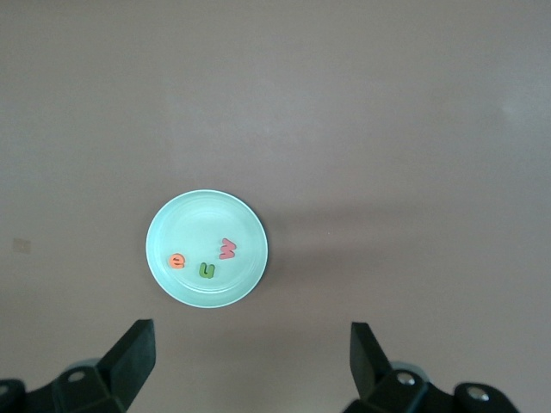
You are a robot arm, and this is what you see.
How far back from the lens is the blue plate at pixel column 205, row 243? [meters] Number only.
0.564
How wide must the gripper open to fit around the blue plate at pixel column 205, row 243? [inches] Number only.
7.8
